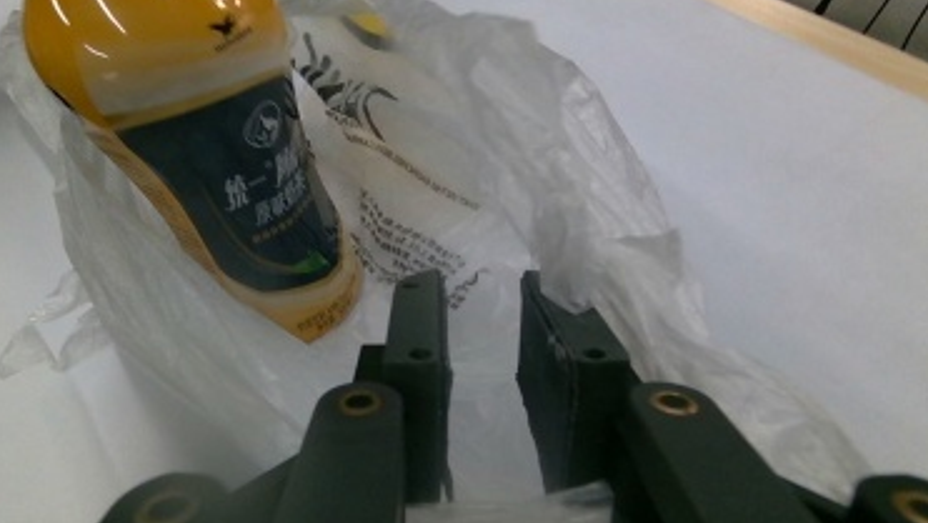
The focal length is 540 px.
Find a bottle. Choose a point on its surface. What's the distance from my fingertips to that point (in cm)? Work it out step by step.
Where the fingertips would meet: at (477, 324), depth ≈ 11.2 cm
Bottle: at (161, 58), depth ≈ 11.5 cm
Forward = object depth - fingertip depth = 11.5 - 11.2 = 0.3 cm
Right of the fingertips ≈ -6.7 cm
Down from the fingertips ≈ -5.6 cm
Total distance = √(forward² + right² + down²) = √(0.3² + (-6.7)² + (-5.6)²) = 8.7 cm
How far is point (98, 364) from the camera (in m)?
0.22
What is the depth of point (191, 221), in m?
0.15
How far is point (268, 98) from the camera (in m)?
0.14
